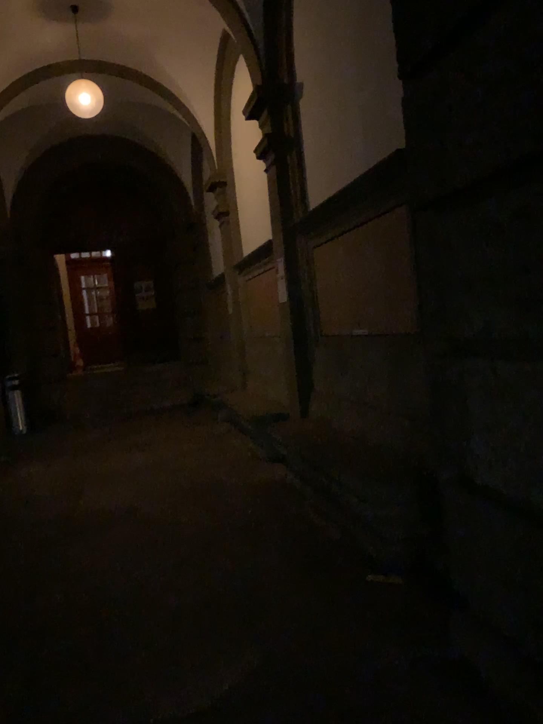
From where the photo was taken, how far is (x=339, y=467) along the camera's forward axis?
4.17 m

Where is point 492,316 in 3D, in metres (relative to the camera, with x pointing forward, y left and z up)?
(1.96, -0.72, 0.12)

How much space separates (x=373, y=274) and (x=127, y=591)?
2.48 meters

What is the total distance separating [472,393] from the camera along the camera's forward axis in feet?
6.98

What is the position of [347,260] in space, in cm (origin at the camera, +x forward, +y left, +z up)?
(446, -57, 69)

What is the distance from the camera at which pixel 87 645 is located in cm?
281

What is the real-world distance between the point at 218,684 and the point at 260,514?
206 centimetres

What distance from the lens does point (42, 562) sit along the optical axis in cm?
391

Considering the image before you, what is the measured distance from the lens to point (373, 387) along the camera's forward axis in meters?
4.22

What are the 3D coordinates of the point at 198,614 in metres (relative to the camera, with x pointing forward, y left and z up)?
(3.00, 0.36, -1.29)

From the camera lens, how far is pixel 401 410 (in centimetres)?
373

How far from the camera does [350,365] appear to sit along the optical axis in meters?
4.55

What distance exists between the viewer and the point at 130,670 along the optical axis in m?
2.56

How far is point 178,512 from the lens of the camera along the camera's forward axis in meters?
4.70
